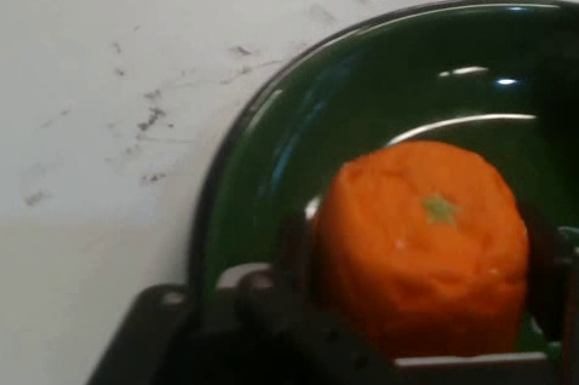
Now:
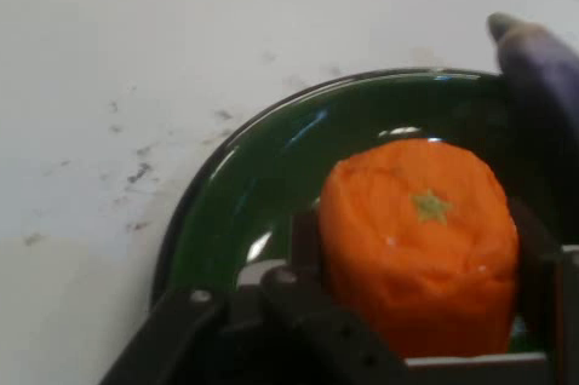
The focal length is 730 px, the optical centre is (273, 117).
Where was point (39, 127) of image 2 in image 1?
[32, 75]
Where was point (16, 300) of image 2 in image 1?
[21, 269]
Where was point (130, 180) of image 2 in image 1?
[141, 128]
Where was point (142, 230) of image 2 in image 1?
[160, 182]
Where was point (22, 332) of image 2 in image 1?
[30, 305]
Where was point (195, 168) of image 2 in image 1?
[214, 112]
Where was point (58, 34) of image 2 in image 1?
out of view
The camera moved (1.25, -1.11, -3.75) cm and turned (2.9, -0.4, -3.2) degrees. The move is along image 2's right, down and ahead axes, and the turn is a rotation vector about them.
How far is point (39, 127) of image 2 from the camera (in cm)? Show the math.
In image 1: (32, 75)
Lens distortion: small
Without the rotation = (32, 75) rotated by (-2.9, 0.4, 3.2) degrees = (40, 99)
Disparity in y = 99 - 127 = -28 px
Pixels from centre = 99 - 117 = -18 px
Depth = (focal length × move down - pixels from centre × move ahead) / disparity = (730 × (-1.11) - (-18) × (-3.75)) / (-28) = (-810.3 - 67.5) / (-28) = -877.8 / (-28) = 31.3 cm
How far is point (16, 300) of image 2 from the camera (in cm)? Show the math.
In image 1: (21, 269)
Lens distortion: small
Without the rotation = (21, 269) rotated by (-2.9, 0.4, 3.2) degrees = (15, 293)
Disparity in y = 293 - 300 = -7 px, too small to triangulate
Estimated depth ≈ 25.5 cm
